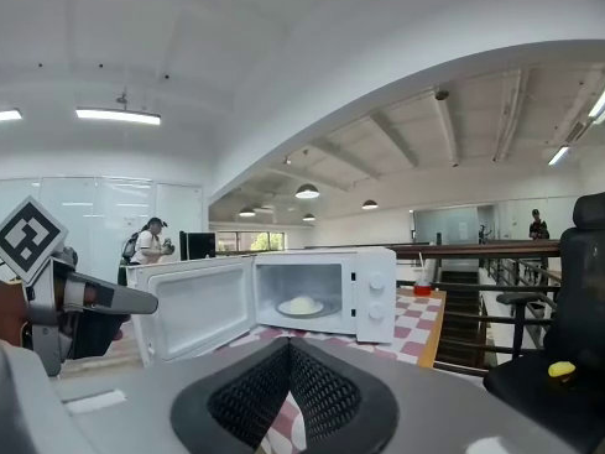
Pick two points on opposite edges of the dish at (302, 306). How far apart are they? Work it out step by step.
Physical span ≈ 15.9 cm
Opposite edges: (278, 306), (323, 306)
Span in the image = 323 − 278 = 45 px
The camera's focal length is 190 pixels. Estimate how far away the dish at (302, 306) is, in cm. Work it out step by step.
Distance = focal length × physical span / span in the image = 190 × 15.9 / 45 = 67.1 cm
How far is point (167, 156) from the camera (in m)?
3.079
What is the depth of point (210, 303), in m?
0.482
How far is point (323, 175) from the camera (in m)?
5.326
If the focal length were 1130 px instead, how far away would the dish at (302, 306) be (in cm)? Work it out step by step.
Distance = focal length × physical span / span in the image = 1130 × 15.9 / 45 = 399.3 cm
